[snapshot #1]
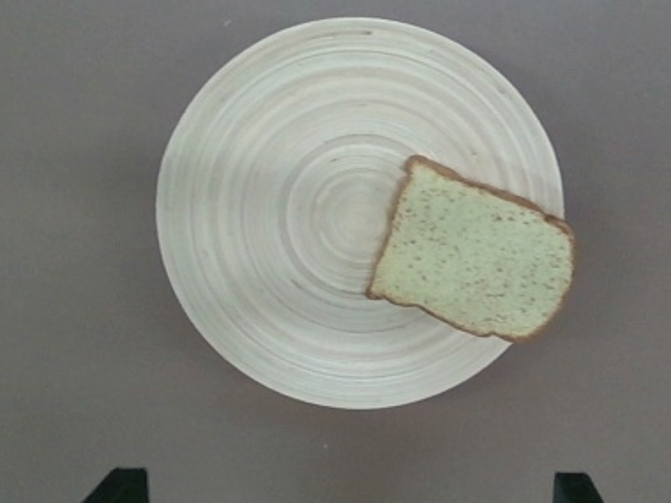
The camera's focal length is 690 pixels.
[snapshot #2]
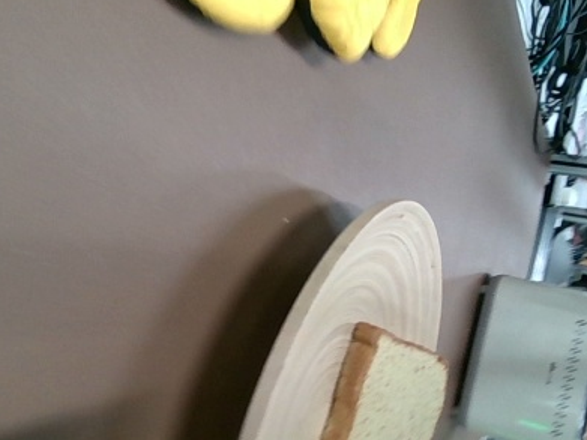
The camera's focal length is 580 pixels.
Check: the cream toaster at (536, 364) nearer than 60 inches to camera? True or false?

True.

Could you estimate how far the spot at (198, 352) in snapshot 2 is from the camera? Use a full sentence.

The spot at (198, 352) in snapshot 2 lies at roughly 10.0 inches from the camera.

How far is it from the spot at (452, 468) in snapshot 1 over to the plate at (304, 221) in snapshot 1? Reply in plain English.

Straight-line distance, the spot at (452, 468) in snapshot 1 to the plate at (304, 221) in snapshot 1: 10.4 inches.

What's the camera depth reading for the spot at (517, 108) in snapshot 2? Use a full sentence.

The spot at (517, 108) in snapshot 2 is at a depth of 34.4 inches.

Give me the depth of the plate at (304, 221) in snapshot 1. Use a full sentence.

The scene depth at the plate at (304, 221) in snapshot 1 is 21.1 inches.

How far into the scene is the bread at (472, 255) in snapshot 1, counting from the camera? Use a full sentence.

The range from the camera to the bread at (472, 255) in snapshot 1 is 19.8 inches.

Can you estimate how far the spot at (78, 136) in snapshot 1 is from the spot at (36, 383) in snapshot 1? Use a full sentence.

Measured in 3D, the distance from the spot at (36, 383) in snapshot 1 to the spot at (78, 136) in snapshot 1 is 8.6 inches.

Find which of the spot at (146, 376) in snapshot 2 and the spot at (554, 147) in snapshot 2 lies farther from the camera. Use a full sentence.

Out of the spot at (146, 376) in snapshot 2 and the spot at (554, 147) in snapshot 2, the one further from the camera is the spot at (554, 147) in snapshot 2.

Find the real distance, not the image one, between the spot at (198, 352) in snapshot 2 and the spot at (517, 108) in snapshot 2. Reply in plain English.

Straight-line distance, the spot at (198, 352) in snapshot 2 to the spot at (517, 108) in snapshot 2: 29.7 inches.

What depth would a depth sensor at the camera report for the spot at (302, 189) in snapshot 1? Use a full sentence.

From the lens, the spot at (302, 189) in snapshot 1 is about 20.8 inches away.

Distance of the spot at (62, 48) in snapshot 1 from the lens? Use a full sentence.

The distance between the lens and the spot at (62, 48) in snapshot 1 is 20.4 inches.

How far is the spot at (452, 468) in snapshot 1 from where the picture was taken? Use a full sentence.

From where the picture was taken, the spot at (452, 468) in snapshot 1 is about 24.1 inches away.

